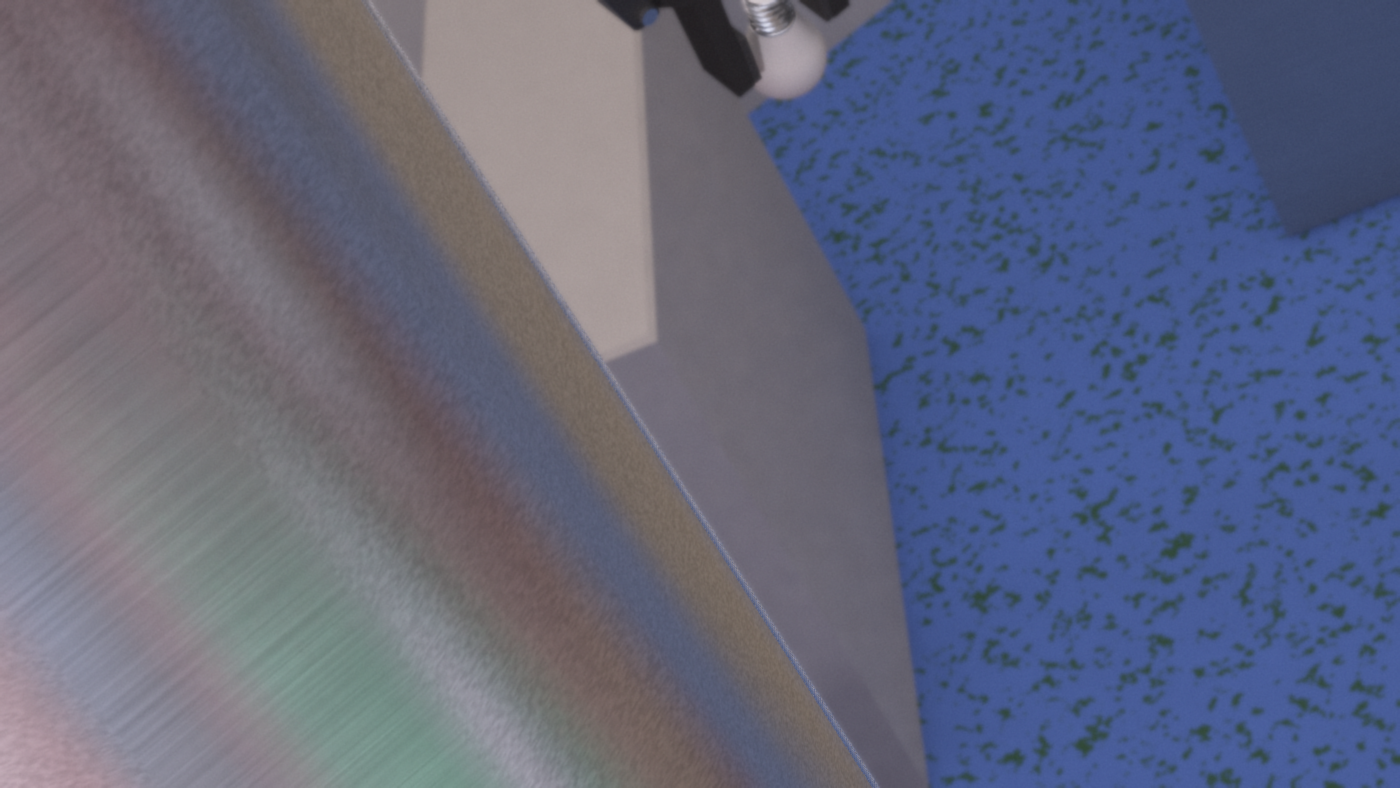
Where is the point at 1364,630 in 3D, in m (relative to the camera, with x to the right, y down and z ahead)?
(0.420, 0.149, 1.966)

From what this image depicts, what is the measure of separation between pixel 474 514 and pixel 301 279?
24 mm

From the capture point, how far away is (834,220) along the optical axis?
2.551 meters

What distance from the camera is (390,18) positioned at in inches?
99.26

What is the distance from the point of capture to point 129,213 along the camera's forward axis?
192 millimetres

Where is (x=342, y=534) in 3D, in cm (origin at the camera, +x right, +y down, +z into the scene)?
(-2.4, 0.9, 20.9)

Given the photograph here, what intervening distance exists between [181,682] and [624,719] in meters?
0.040

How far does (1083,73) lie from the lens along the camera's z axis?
8.357ft

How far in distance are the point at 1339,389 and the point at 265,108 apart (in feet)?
6.542

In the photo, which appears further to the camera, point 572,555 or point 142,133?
point 572,555

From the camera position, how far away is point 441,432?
0.215 meters

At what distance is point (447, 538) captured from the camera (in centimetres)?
21.7

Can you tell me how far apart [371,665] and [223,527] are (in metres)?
0.017

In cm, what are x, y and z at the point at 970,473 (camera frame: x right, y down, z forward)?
(19.5, 5.7, 224.5)

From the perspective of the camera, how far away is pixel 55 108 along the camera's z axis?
0.187 metres

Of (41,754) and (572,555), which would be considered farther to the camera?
(572,555)

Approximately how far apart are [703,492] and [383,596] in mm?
1651

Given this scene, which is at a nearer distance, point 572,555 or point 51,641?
point 51,641

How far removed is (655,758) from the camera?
9.32 inches

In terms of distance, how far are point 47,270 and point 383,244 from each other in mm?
28

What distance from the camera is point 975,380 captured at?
7.609 feet
